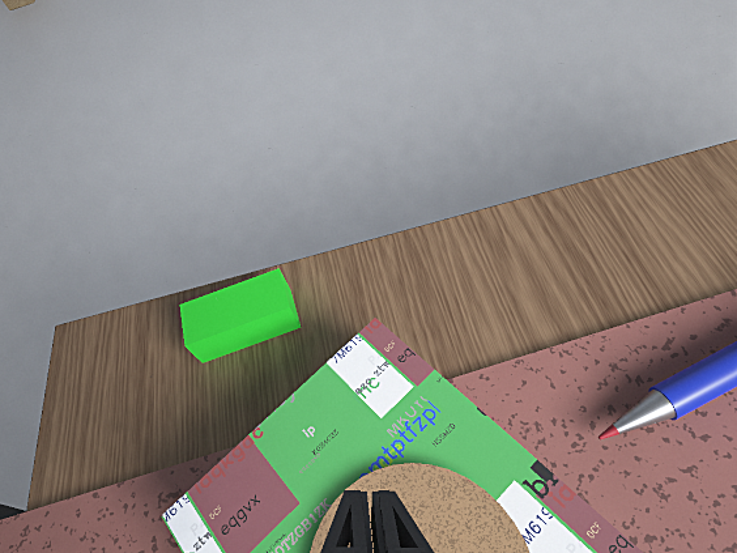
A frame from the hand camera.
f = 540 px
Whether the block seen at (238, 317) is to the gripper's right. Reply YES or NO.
NO
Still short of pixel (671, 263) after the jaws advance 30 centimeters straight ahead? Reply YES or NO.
NO
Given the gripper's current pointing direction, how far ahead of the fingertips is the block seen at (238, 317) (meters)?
0.19
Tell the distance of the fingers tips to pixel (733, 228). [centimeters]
29
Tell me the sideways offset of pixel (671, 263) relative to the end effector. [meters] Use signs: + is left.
-0.18
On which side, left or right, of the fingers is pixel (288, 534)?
left
